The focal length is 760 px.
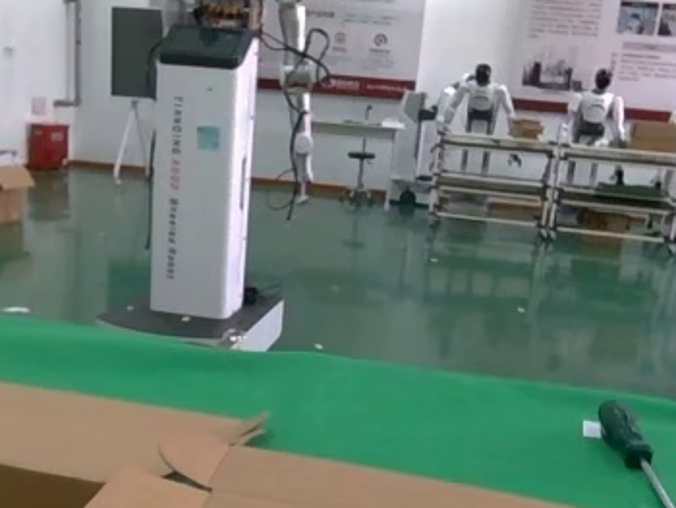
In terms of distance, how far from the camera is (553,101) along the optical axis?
6.45 m

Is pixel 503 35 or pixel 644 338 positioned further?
pixel 503 35

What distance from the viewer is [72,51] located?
7.15 metres

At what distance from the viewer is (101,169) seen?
7.23m

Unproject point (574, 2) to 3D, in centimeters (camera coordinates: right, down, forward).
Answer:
(190.1, -200.5, 633.4)

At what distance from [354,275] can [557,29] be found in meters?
3.18

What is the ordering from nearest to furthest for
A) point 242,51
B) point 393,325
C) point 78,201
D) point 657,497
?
point 657,497 → point 242,51 → point 393,325 → point 78,201

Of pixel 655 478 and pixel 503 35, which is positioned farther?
pixel 503 35

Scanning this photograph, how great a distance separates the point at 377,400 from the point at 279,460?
0.664 ft

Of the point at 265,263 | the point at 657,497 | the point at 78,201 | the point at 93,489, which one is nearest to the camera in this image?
the point at 93,489

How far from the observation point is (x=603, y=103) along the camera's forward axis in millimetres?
5876

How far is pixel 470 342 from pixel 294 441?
295.9 cm

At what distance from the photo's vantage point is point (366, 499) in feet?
1.61

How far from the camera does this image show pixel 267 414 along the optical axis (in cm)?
64.2

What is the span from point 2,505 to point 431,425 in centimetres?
37.3

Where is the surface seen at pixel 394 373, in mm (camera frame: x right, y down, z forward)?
(60, 128, 800)

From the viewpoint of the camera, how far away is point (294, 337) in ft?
11.15

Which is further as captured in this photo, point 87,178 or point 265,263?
point 87,178

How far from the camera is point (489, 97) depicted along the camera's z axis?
611.8cm

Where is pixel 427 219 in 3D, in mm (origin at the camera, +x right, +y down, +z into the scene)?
(727, -270, 6245)

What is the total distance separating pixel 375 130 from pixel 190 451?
243.56 inches

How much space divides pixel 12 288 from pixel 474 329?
2330mm

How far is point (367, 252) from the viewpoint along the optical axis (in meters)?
5.06
